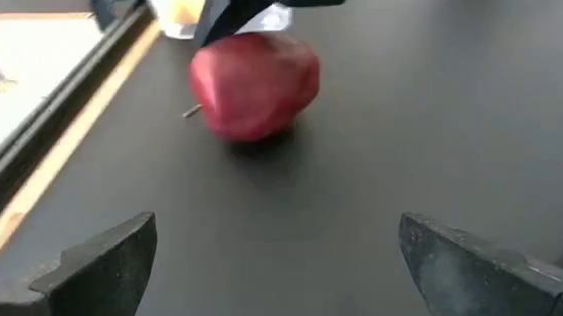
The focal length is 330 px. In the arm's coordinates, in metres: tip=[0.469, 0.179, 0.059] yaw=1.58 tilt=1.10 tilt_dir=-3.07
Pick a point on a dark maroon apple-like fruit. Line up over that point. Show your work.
Dark maroon apple-like fruit: pixel (252, 84)
Spot straight below the gripper: (289, 292)
Error right in the image ≈ -0.009 m
Error up in the image ≈ 0.094 m
Image right, in the arm's axes = (cos(yaw), sin(yaw)) = (cos(1.58), sin(1.58)) = (-0.009, 1.000)
Image up, in the arm's axes = (-sin(yaw), cos(yaw)) = (-1.000, -0.009)
Move = error right × image right + error up × image up = -0.009 × (-0.009, 1.000) + 0.094 × (-1.000, -0.009) = (-0.094, -0.010) m
Target = tip + move = (0.469, 0.179) + (-0.094, -0.010) = (0.375, 0.169) m
Length of the move = √((-0.094)² + (-0.010)²) = 0.095 m
Already lined up (within 0.02 m)? 0.095 ≥ 0.02, so no
